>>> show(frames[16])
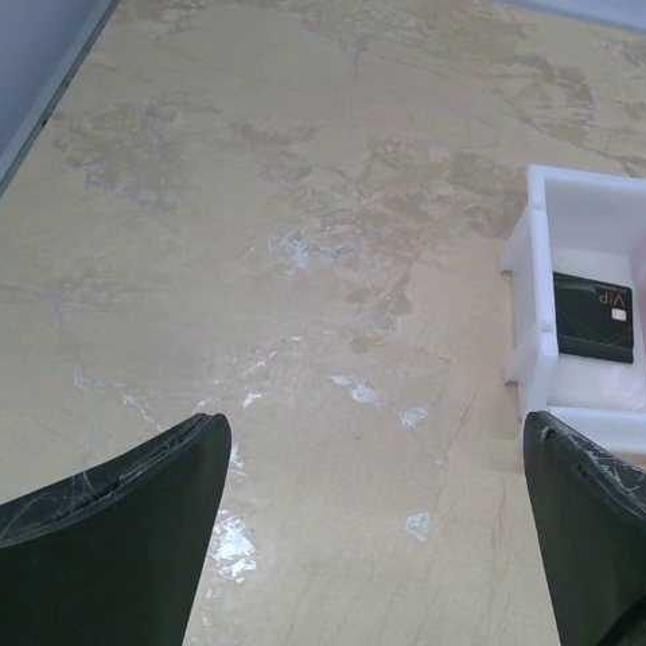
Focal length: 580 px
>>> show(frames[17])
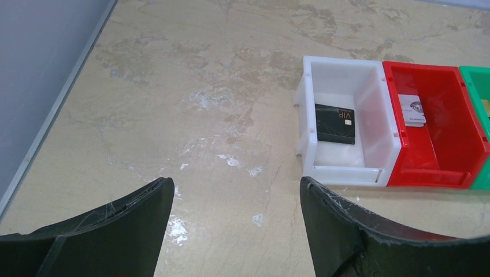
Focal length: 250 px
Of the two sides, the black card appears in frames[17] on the right.
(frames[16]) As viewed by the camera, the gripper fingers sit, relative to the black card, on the left.
